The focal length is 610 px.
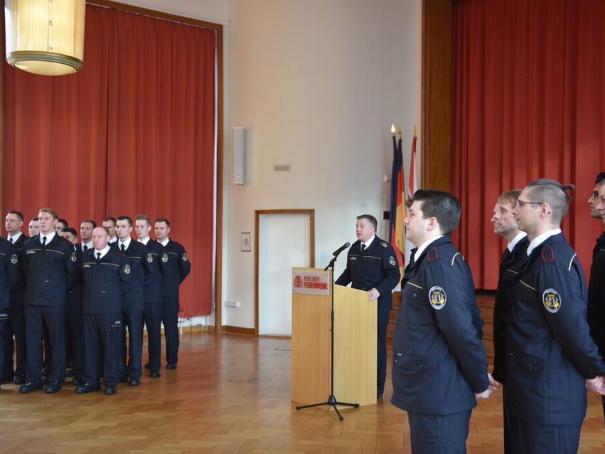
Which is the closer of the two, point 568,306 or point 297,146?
point 568,306

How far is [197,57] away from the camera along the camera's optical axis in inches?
387

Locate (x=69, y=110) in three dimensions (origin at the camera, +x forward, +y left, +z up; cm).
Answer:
(883, 336, 169)

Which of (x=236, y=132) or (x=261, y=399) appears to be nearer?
(x=261, y=399)

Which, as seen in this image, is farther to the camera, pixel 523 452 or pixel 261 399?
pixel 261 399

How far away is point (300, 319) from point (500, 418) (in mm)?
1768

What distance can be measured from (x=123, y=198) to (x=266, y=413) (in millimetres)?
5272

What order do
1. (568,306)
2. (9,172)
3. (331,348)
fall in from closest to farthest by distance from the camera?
(568,306), (331,348), (9,172)

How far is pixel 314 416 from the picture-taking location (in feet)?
15.7

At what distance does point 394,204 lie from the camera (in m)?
8.96

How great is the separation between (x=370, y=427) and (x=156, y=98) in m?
6.71

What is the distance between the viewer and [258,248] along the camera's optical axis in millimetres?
9432

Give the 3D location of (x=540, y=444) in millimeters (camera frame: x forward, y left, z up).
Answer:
(2451, -973, -888)

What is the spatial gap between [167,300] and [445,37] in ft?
17.9

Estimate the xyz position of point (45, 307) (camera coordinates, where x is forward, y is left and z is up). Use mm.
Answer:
(5618, 2361, -743)

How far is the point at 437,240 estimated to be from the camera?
8.45 feet

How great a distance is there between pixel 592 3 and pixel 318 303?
518cm

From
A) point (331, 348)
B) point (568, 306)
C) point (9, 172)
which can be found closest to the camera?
point (568, 306)

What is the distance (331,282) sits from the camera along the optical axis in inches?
190

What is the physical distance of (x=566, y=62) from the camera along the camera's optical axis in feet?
24.4

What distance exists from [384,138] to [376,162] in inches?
14.8

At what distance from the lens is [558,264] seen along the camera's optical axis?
2428 millimetres

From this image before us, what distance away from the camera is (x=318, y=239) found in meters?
9.06
